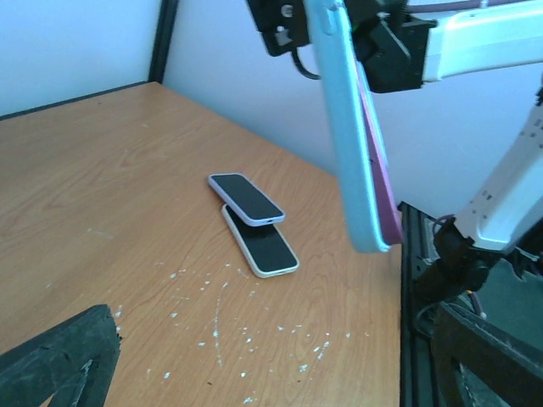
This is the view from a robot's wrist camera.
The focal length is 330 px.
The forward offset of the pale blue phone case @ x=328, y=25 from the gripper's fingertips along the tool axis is 5.1 cm.
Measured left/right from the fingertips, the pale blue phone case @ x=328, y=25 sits 1.8 cm to the right.
